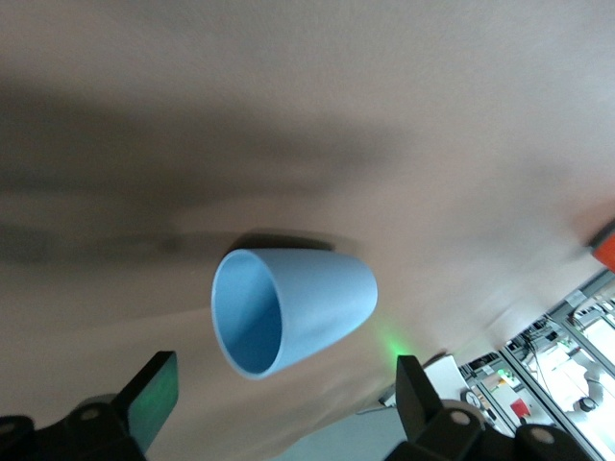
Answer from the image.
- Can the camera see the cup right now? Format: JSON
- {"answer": true}
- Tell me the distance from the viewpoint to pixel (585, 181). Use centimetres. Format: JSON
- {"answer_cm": 48.6}
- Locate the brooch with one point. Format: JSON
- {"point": null}
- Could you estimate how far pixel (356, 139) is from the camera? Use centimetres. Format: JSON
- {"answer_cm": 22.3}
